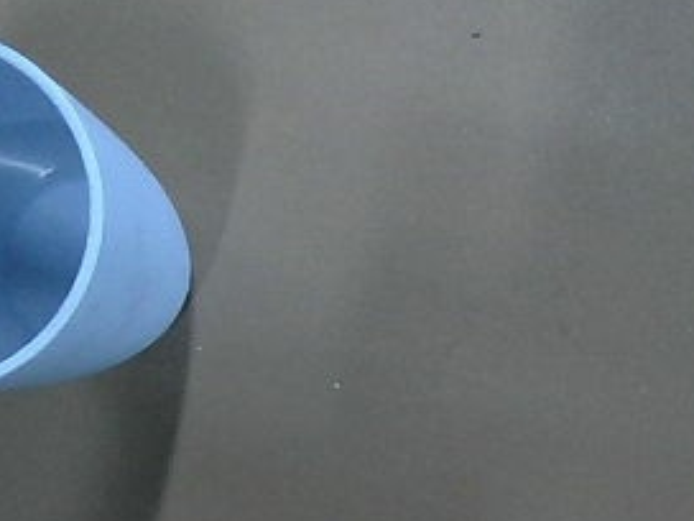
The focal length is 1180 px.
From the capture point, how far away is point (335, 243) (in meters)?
0.35

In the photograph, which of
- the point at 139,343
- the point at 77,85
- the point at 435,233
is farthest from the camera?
the point at 77,85

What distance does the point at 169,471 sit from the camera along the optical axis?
35.0 centimetres

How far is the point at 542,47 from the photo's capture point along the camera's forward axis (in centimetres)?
34.7

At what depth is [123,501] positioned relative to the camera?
35.1cm

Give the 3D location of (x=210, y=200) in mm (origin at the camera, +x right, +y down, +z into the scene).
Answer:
(-40, -17, 358)

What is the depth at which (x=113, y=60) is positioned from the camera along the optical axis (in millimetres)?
368

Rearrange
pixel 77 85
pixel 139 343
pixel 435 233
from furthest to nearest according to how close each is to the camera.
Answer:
pixel 77 85 > pixel 435 233 > pixel 139 343

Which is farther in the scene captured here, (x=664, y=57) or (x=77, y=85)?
(x=77, y=85)

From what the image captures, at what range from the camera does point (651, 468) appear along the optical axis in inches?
12.86

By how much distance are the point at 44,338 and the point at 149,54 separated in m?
0.14

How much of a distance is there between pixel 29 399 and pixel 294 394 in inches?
3.16

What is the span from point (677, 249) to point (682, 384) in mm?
39

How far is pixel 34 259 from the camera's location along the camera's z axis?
1.153ft

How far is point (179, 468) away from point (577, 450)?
117mm

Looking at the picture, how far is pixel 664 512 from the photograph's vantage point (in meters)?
0.32

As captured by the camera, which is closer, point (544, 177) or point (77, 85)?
point (544, 177)

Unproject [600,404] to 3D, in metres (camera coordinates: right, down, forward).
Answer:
(0.073, 0.041, 0.331)

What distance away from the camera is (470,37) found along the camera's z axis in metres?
0.35

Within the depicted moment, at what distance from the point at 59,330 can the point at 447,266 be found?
0.13 metres

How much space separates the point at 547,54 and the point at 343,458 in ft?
0.43

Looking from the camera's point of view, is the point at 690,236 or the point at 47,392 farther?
the point at 47,392

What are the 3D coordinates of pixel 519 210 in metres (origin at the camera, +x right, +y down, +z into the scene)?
(0.050, -0.014, 0.342)
